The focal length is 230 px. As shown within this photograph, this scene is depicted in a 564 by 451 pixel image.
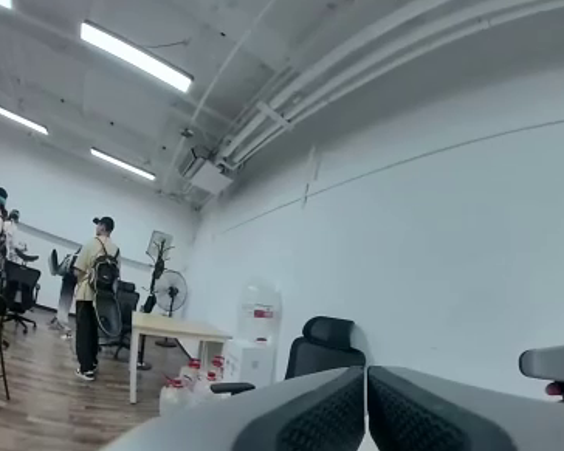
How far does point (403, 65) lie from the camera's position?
1637 millimetres

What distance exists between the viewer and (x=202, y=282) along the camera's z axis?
13.286 feet

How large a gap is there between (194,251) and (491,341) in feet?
17.545

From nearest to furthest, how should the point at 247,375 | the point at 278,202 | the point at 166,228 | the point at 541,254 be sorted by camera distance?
the point at 541,254, the point at 247,375, the point at 278,202, the point at 166,228

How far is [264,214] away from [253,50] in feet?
5.806

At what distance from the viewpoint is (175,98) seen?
3076mm

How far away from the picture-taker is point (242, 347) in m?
1.620

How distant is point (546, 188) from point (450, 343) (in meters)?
0.801

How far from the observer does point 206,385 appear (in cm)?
172.1

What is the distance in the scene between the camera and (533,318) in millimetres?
469

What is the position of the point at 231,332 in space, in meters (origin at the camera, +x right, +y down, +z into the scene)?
(-0.606, 1.156, 2.527)

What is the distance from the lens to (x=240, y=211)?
3.369 meters

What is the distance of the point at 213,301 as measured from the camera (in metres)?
3.321

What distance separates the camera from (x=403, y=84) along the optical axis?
1551mm

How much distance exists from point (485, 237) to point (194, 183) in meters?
4.008

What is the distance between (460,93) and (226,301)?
304.6cm

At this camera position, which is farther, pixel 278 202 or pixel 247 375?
pixel 278 202

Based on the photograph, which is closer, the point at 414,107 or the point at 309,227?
the point at 414,107

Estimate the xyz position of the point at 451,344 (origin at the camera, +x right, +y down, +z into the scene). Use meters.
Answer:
(0.674, 0.499, 0.709)

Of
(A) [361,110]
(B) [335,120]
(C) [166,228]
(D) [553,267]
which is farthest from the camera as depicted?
(C) [166,228]

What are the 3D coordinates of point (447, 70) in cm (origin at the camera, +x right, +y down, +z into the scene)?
(104.8, -115.9, 123.4)

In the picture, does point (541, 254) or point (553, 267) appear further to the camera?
point (541, 254)

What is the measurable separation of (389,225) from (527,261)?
2.416ft
